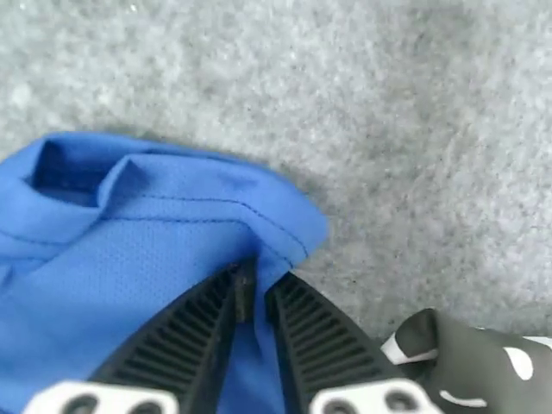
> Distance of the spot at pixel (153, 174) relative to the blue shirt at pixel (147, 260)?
2.4 centimetres.
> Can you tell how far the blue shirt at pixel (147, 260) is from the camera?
10.9 centimetres.
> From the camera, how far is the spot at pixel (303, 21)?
11.3 centimetres.
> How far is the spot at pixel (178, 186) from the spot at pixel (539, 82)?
12.7 centimetres.
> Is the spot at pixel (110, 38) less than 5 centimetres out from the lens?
No.
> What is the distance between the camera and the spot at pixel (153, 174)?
10.4 centimetres.
